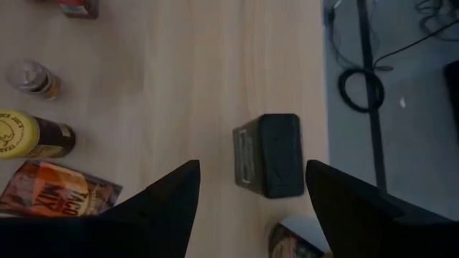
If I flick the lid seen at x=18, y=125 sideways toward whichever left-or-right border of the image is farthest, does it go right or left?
right

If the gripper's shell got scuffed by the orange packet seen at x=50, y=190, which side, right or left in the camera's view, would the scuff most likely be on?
left

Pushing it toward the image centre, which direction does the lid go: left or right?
right

